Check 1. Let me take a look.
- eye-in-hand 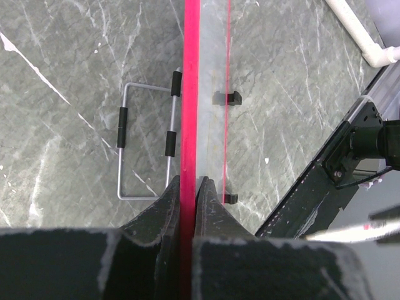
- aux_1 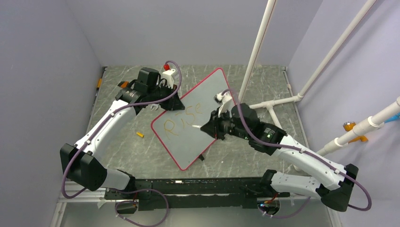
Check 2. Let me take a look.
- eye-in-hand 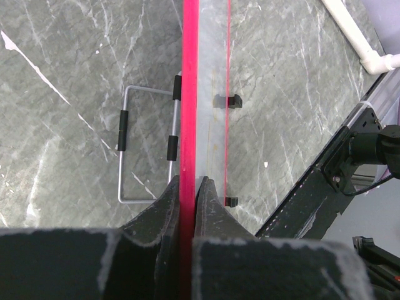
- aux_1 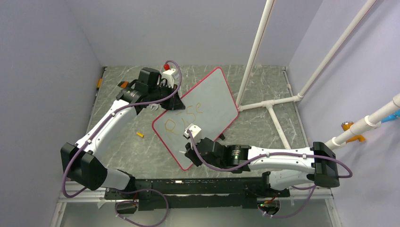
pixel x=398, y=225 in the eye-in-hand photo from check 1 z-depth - 172 mm.
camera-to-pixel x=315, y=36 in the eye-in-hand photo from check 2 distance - 510 mm.
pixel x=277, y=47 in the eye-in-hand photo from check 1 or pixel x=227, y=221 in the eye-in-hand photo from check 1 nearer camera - Pixel x=227, y=221 in the eye-in-hand photo from check 1.
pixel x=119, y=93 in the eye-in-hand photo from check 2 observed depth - 351 mm.
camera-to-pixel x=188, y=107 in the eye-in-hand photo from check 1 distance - 105 mm.
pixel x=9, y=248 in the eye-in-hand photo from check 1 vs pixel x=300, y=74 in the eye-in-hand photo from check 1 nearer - Pixel x=9, y=248 in the eye-in-hand photo from check 1.
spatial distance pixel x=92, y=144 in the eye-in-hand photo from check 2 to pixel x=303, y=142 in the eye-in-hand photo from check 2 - 362 mm.
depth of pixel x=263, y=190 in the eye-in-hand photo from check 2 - 454 mm.
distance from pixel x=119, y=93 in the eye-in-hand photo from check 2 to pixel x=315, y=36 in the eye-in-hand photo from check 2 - 391 mm.
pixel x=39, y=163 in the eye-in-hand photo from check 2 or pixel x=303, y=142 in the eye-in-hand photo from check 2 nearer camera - Pixel x=39, y=163 in the eye-in-hand photo from check 2.
